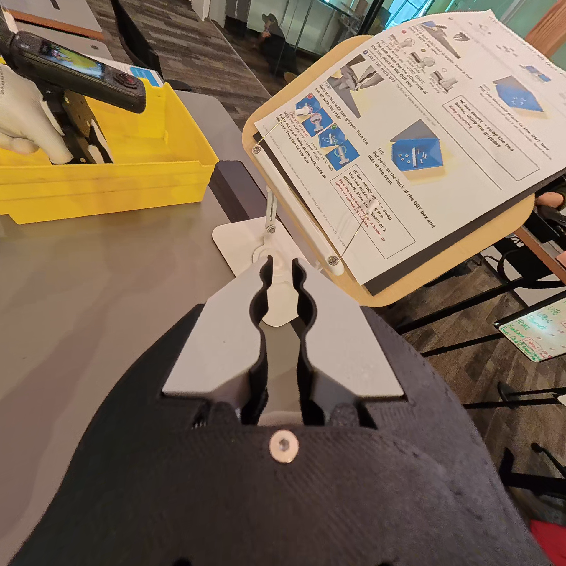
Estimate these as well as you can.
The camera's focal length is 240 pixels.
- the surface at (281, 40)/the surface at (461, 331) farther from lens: the surface at (281, 40)
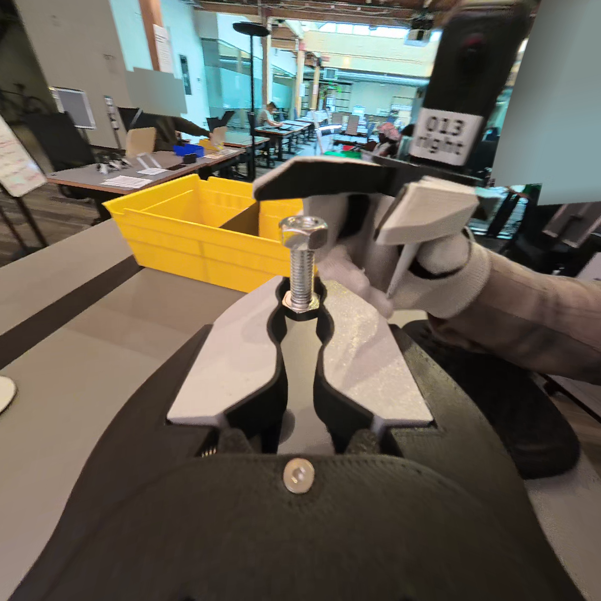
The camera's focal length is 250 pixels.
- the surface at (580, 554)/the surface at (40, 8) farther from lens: the surface at (40, 8)
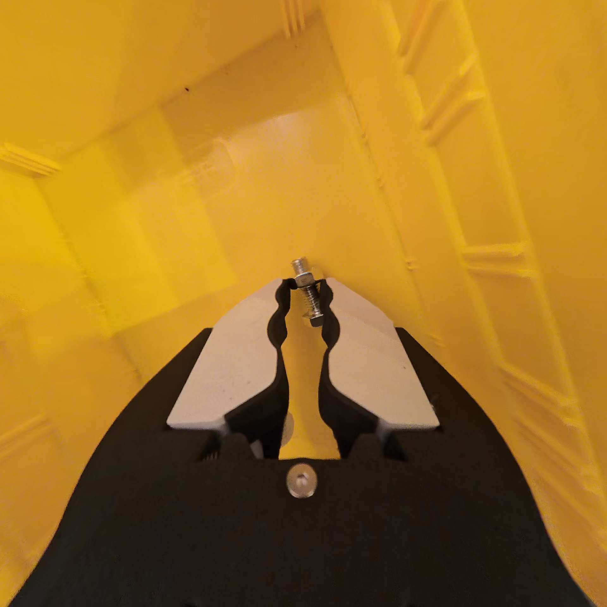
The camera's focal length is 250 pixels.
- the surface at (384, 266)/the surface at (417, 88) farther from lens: the surface at (384, 266)
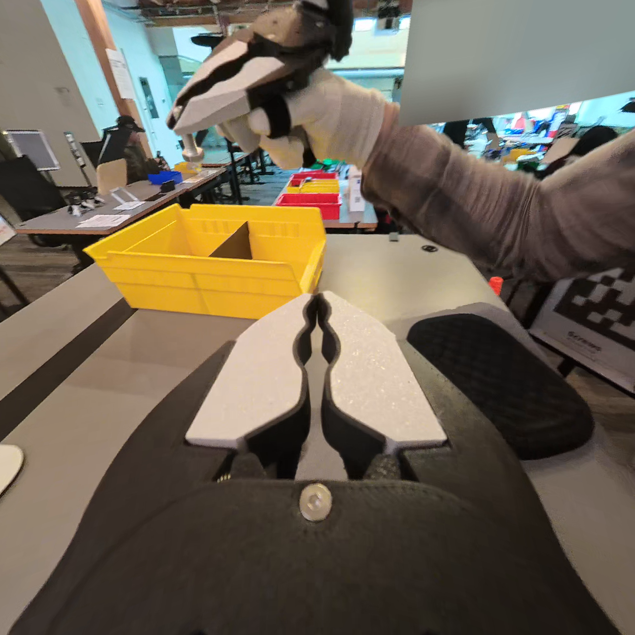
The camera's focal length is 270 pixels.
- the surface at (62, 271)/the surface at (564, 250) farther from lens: the surface at (62, 271)
